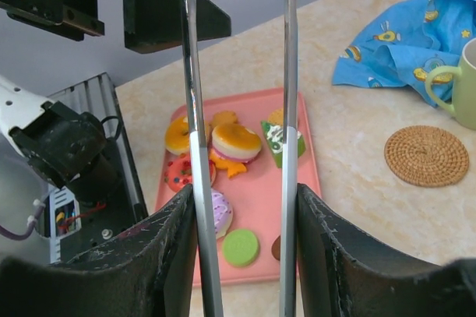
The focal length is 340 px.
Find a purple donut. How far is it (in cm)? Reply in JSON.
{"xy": [222, 209], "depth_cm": 40.6}
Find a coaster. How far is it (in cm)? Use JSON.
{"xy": [426, 154], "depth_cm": 43.2}
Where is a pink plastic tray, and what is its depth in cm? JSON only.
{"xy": [252, 191], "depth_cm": 44.9}
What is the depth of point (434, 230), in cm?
37.4
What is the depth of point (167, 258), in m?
0.086
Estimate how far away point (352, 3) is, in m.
0.697
